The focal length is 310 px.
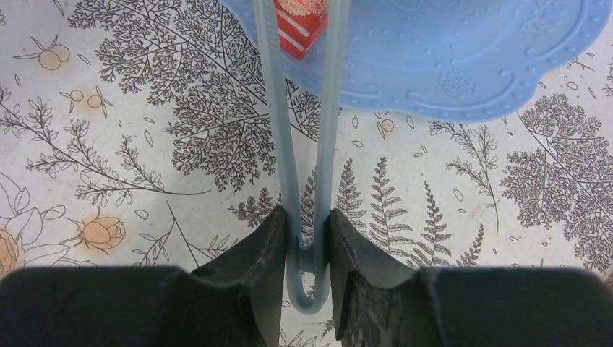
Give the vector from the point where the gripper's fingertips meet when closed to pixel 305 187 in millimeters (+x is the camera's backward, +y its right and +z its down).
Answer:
(-21, -1, -13)

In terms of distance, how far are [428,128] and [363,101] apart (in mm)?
45

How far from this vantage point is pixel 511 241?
185 mm

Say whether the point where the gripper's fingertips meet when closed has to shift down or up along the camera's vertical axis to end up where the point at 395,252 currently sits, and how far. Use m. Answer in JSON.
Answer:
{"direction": "down", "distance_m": 0.024}

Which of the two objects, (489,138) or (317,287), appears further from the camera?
(489,138)

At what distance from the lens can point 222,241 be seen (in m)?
0.16

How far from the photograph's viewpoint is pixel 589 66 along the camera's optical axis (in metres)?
0.21

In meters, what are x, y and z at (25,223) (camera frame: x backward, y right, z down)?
(-0.149, -0.137, 0.022)

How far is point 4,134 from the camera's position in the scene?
0.497 feet

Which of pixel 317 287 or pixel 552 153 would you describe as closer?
pixel 317 287

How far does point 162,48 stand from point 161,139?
0.05 meters

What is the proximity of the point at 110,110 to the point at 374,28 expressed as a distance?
152mm

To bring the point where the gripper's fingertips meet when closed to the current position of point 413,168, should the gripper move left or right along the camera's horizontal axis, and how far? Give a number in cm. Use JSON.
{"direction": "right", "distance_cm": 6.1}

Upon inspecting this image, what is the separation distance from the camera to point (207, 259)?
15.9 centimetres

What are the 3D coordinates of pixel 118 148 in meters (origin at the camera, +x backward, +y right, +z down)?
(-0.158, -0.098, -0.015)

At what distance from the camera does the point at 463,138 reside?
187 millimetres

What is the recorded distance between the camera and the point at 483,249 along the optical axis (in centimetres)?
18.2

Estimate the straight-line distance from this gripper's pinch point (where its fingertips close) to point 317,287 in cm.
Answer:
3.5

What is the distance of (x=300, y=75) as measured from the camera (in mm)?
170

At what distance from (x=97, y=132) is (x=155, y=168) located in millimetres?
34

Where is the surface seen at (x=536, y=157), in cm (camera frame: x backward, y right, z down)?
(-19.3, 14.2, -1.2)

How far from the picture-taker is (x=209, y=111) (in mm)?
167

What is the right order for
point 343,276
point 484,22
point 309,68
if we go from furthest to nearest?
point 484,22
point 309,68
point 343,276

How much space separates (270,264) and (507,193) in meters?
0.16

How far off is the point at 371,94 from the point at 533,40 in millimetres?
110

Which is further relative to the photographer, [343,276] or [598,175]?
[598,175]

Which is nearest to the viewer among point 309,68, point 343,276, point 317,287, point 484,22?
point 343,276
